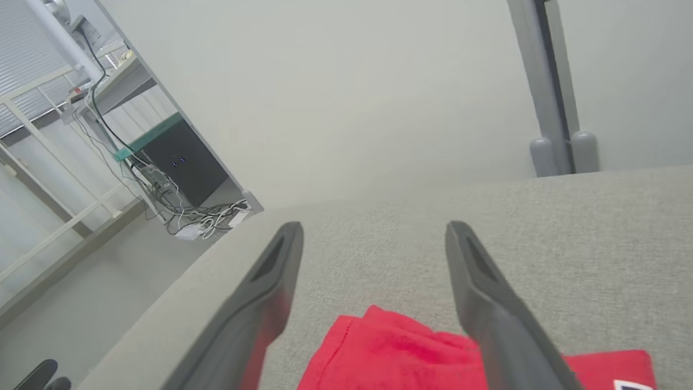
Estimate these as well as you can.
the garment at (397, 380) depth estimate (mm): 210
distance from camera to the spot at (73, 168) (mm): 2319
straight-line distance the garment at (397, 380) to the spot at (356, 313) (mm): 115
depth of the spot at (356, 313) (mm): 322
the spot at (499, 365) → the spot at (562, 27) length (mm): 622
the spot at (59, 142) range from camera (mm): 2259
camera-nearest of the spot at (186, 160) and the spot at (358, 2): spot at (358, 2)
